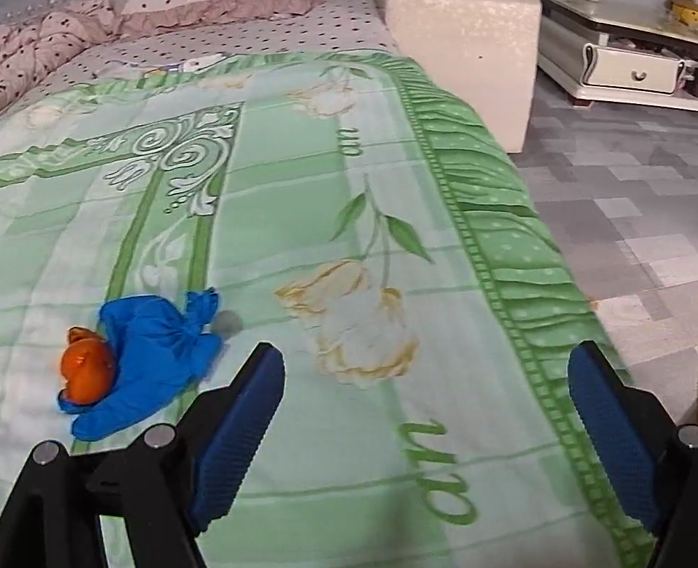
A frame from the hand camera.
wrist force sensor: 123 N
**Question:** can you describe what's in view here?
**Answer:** a gripper with two dark, blue-padded fingers is over a bed with a green and white floral cover that has a ruffled edge. a crumpled blue glove and a shiny orange object are lying on the left side. behind them there's a polka dot sheet, and a white cabinet stands on a grey patterned floor to the right.

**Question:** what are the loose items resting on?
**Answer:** a green and white floral bedspread

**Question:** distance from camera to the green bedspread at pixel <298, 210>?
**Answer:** 38.3 cm.

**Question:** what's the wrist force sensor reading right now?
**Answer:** the wrist force sensor reads 123 N.

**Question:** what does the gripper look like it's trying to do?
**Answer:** it's probably about to pick up one of the things lying on the bed, though it isn't holding anything yet.

